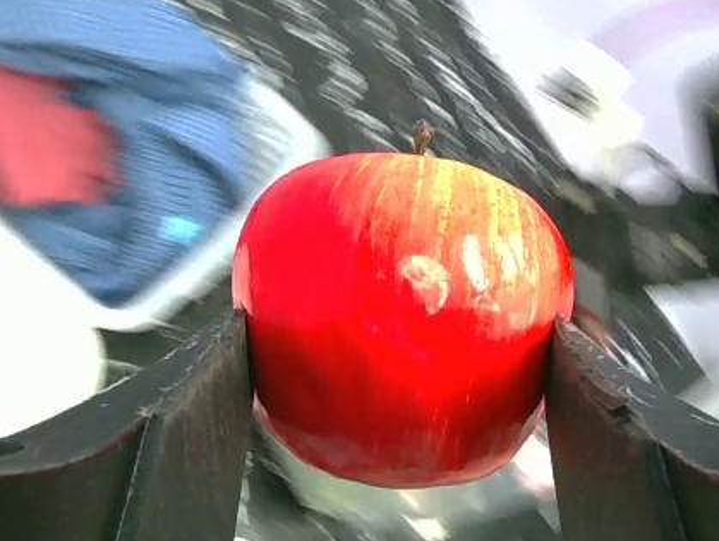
The distance from the camera to the red apple seen at (404, 330) is 11.9 cm.
Comparing point (179, 122) and point (277, 296), the more distant object is point (179, 122).
Point (385, 275) lies at roughly 12.0 cm from the camera.
